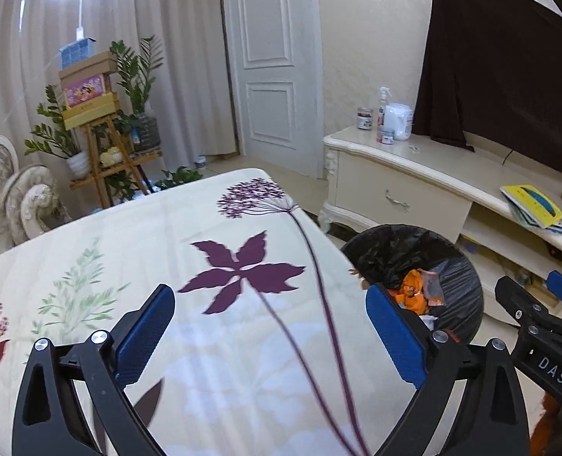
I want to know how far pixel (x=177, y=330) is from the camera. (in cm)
20.3 cm
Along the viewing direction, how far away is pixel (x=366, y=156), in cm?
86.8 cm
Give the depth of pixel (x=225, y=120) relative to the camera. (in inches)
78.8 in
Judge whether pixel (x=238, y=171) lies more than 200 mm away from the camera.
Yes
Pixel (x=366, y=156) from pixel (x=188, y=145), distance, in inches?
63.6 in
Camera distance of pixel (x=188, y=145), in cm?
190.7 cm
